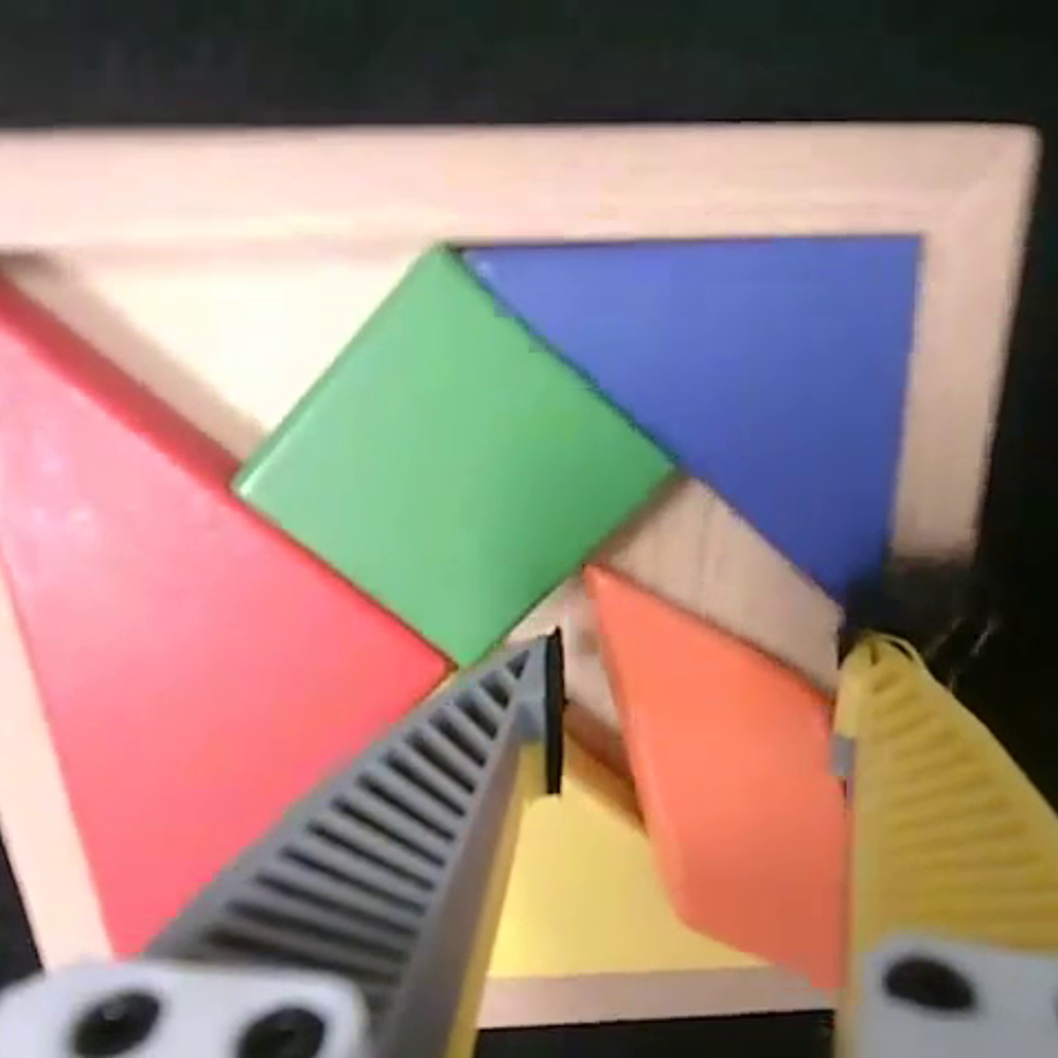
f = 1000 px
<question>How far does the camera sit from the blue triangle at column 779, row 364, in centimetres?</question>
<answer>I'd estimate 11.1 centimetres.</answer>
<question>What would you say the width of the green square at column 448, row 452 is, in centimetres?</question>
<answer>3.5 centimetres, roughly.</answer>
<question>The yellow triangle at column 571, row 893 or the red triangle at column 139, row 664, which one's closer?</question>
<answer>It looks like the red triangle is nearer.</answer>
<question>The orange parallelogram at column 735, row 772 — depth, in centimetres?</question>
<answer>About 13.0 centimetres from the camera.</answer>
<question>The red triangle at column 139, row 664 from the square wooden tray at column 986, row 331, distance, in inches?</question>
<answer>4.1 inches or so.</answer>
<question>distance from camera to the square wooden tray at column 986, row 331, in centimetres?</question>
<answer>Its depth is about 11.0 centimetres.</answer>
